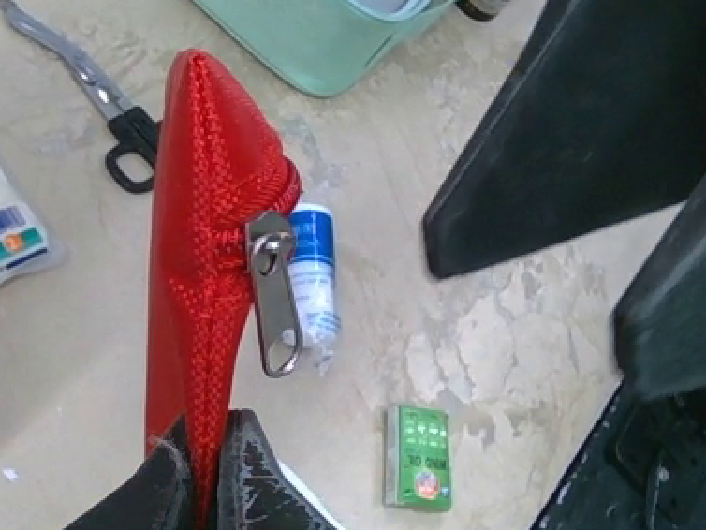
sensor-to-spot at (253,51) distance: 0.534 meters
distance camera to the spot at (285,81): 0.544 meters
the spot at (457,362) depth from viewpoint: 0.522 meters
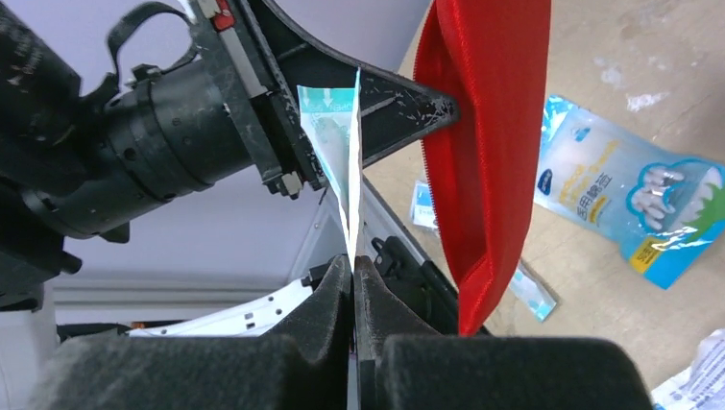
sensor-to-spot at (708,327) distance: 0.281 meters
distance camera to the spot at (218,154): 0.194 meters
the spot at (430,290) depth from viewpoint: 0.487 meters
